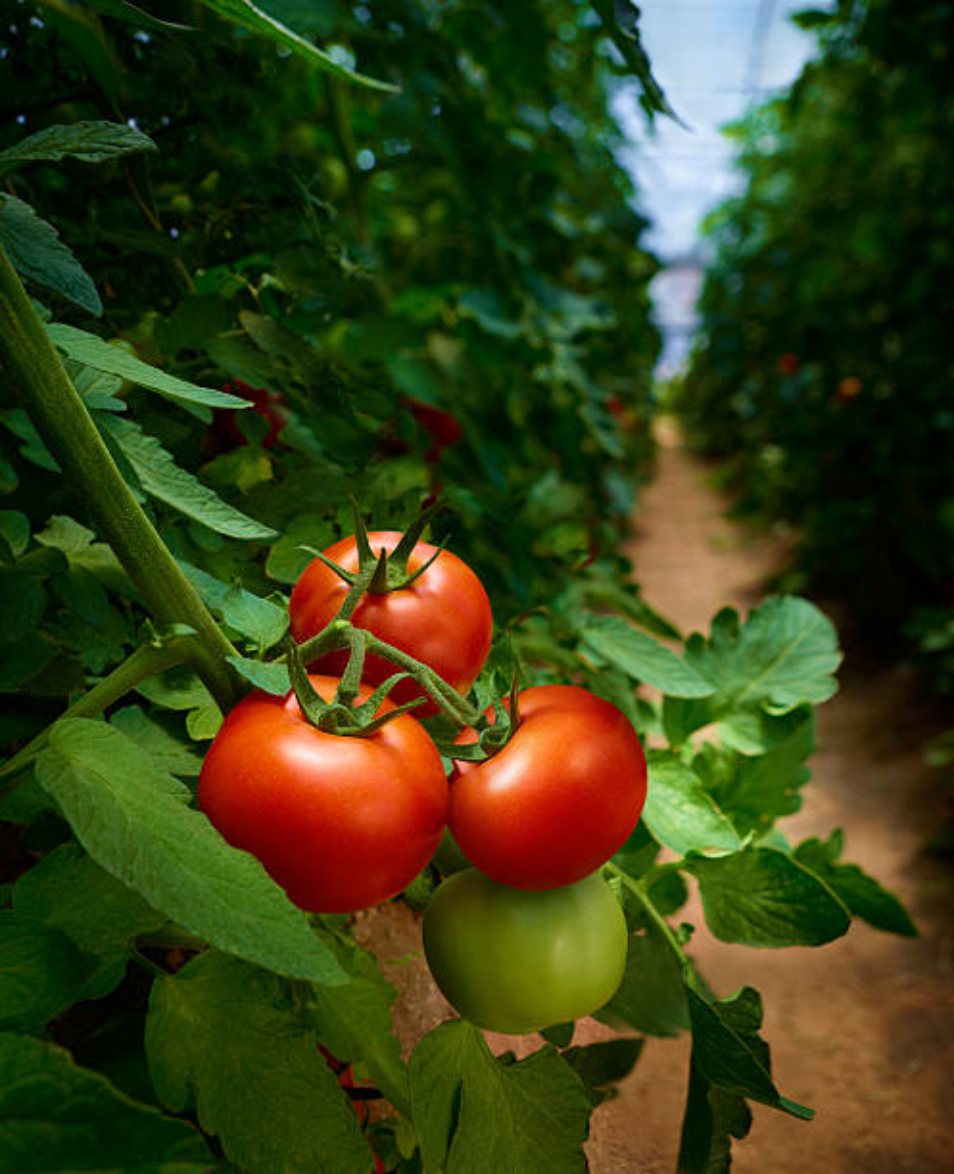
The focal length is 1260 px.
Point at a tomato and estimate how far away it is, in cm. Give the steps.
Position in the image: (325, 800)
Opposite edges: (208, 752), (436, 846)
Span in pixels = sqrt((436 - 208)^2 + (846 - 752)^2) = 247 px
Physical span: about 7.4 cm
Distance from the camera = focal length * physical span / span in pixels = 1260 * 7.4 / 247 = 37.7 cm
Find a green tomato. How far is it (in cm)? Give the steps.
Position in the image: (524, 950)
Opposite edges: (425, 944), (624, 956)
Span in pixels = sqrt((624 - 425)^2 + (956 - 944)^2) = 199 px
Physical span: about 6.6 cm
Distance from the camera = focal length * physical span / span in pixels = 1260 * 6.6 / 199 = 41.8 cm
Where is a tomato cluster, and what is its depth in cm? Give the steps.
Position in the image: (407, 800)
Opposite edges: (292, 593), (611, 992)
Span in pixels = sqrt((611 - 292)^2 + (992 - 593)^2) = 511 px
Physical span: about 16.5 cm
Distance from the camera = focal length * physical span / span in pixels = 1260 * 16.5 / 511 = 40.7 cm
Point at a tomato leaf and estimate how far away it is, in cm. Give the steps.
Position in the image: (175, 852)
Opposite edges: (52, 741), (333, 983)
Span in pixels = sqrt((333 - 52)^2 + (983 - 741)^2) = 371 px
Physical span: about 9.8 cm
Distance from the camera = focal length * physical span / span in pixels = 1260 * 9.8 / 371 = 33.3 cm
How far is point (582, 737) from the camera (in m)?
0.411
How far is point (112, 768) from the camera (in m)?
0.354
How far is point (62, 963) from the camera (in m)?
0.369
